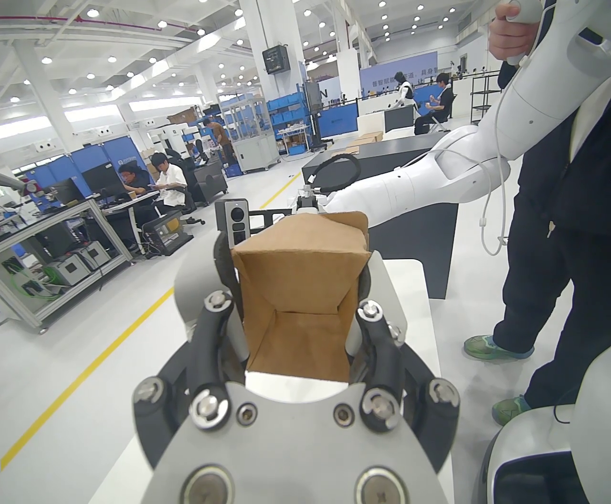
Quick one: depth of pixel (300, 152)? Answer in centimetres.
~524.2 cm
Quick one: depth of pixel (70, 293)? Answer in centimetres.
~218.0 cm
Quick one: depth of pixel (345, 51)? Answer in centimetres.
~529.9 cm
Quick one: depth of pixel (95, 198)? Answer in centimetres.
~247.2 cm
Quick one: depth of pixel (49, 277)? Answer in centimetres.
~218.9 cm
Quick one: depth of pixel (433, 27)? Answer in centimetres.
~539.2 cm
